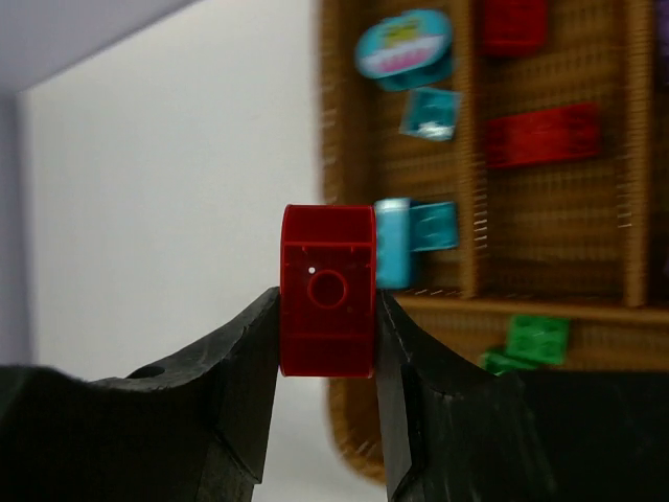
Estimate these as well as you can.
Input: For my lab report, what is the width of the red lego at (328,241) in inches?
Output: Approximately 1.2 inches
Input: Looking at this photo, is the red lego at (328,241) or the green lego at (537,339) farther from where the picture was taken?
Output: The green lego
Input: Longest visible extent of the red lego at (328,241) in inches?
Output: Approximately 2.3 inches
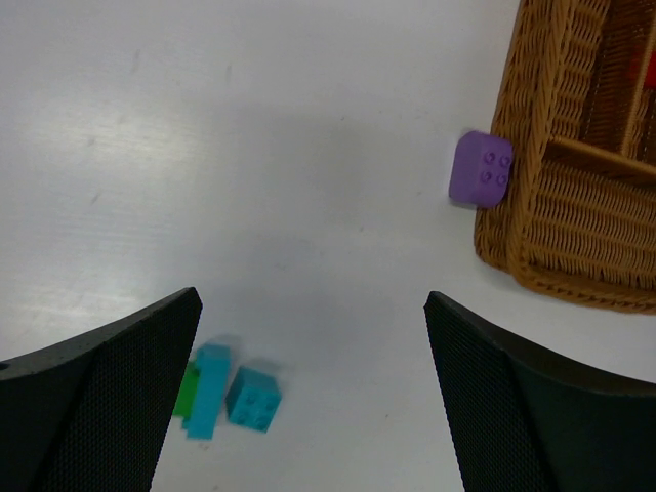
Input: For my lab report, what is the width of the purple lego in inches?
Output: Approximately 1.9 inches
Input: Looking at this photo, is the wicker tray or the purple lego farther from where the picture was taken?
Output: The wicker tray
